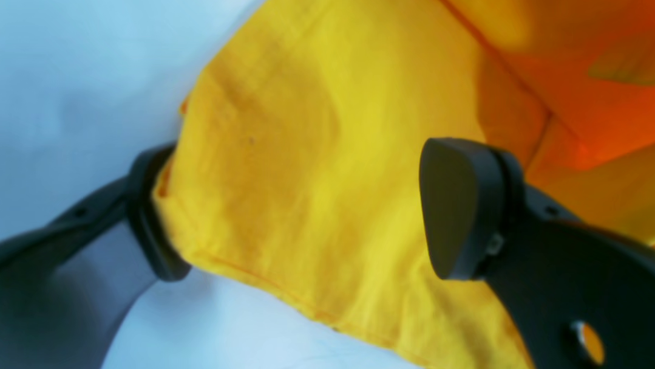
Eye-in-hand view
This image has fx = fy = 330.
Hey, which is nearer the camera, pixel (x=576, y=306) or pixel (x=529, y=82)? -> Pixel (x=576, y=306).
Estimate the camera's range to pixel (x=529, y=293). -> About 7.2 centimetres.
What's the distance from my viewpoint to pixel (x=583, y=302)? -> About 6.1 centimetres.
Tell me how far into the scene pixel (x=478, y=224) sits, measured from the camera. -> About 7.6 centimetres.
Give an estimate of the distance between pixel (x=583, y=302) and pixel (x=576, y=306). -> About 0.2 centimetres.
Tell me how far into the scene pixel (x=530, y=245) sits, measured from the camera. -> About 7.2 centimetres.
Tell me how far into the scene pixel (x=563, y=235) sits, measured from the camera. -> About 6.4 centimetres.
